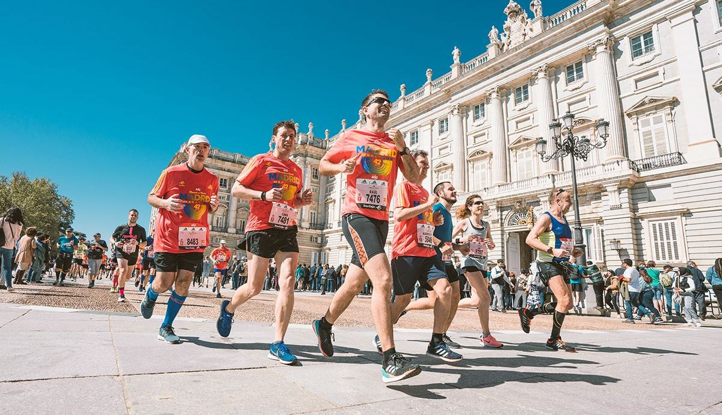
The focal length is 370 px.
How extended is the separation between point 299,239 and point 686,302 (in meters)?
38.0

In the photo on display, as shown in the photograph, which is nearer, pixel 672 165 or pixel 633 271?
pixel 633 271

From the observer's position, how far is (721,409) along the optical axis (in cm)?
208

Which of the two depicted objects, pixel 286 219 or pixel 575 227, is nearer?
pixel 286 219

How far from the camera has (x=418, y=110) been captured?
33.9 meters

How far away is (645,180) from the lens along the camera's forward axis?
19141mm

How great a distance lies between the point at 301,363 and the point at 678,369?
3.22 meters

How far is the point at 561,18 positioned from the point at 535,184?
37.5 ft

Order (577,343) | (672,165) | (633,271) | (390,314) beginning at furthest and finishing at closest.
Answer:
1. (672,165)
2. (633,271)
3. (577,343)
4. (390,314)

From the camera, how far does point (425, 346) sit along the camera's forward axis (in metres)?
4.04

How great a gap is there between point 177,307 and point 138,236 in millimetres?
5707

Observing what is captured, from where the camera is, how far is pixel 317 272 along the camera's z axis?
87.6 feet

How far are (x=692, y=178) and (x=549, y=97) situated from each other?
30.2 feet

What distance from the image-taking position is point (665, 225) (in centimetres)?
1830

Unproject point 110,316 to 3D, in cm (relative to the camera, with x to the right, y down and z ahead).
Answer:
(-324, 140, 481)

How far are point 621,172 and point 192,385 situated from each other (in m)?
22.6

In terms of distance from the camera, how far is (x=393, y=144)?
3.01 meters

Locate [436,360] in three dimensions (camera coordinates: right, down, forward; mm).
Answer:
(662, 1342, 3264)

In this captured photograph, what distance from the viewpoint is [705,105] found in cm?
1802

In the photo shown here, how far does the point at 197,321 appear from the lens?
497cm

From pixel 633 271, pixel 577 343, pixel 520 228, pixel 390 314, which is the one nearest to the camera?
pixel 390 314

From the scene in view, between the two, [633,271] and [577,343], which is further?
[633,271]

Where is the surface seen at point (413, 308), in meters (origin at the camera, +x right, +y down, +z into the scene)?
(0.64, 1.22, 4.52)
